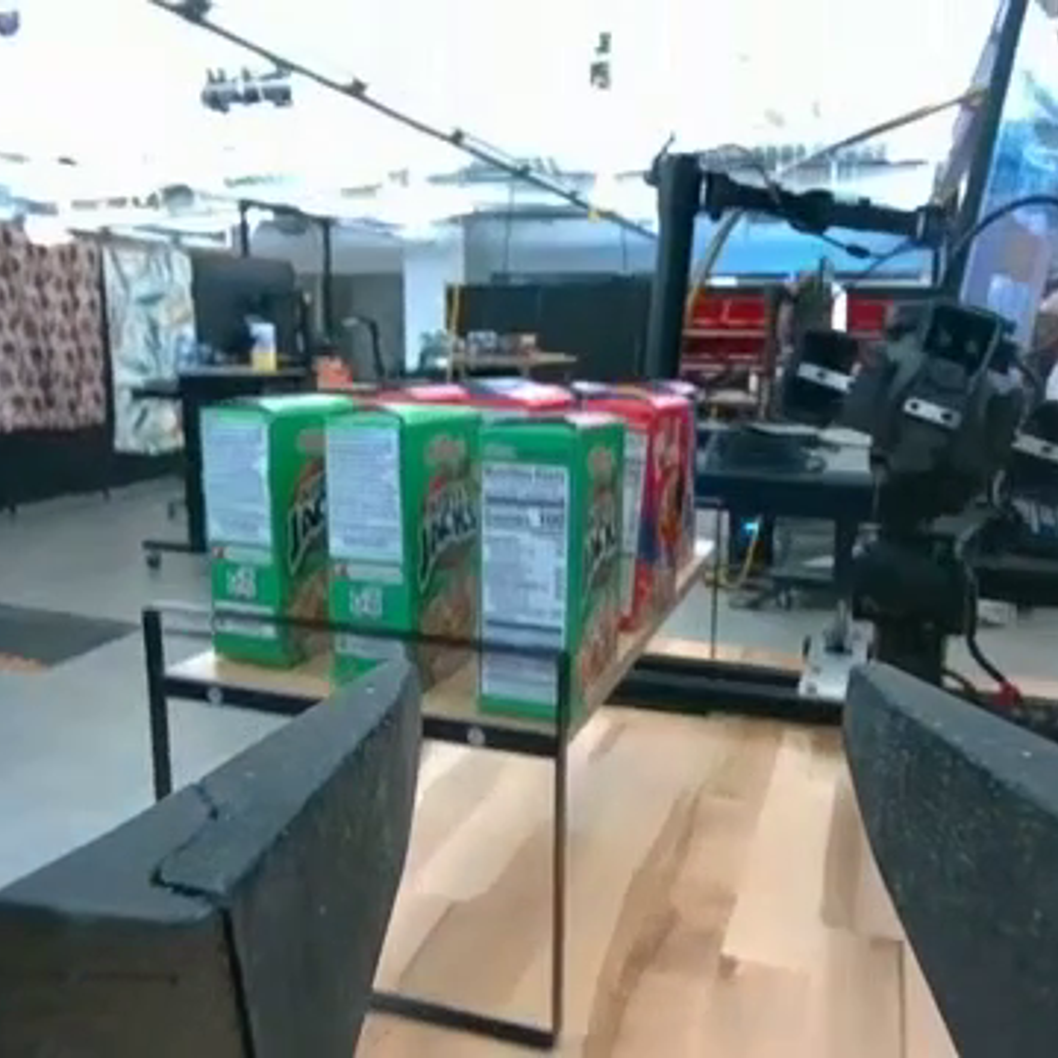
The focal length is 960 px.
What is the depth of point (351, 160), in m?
5.161
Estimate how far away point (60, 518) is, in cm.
545.8
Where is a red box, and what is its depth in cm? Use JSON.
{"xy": [662, 427], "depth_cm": 50.4}
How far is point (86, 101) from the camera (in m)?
5.145
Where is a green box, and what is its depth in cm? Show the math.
Position in the image: (263, 430)
Edge pixels: (276, 398), (276, 665)
Size in the image = 665 - 398 = 267 px
Physical size ≈ 12.3 cm
Depth = focal length · physical size / size in the image = 960 · 12.3 / 267 = 44.2 cm
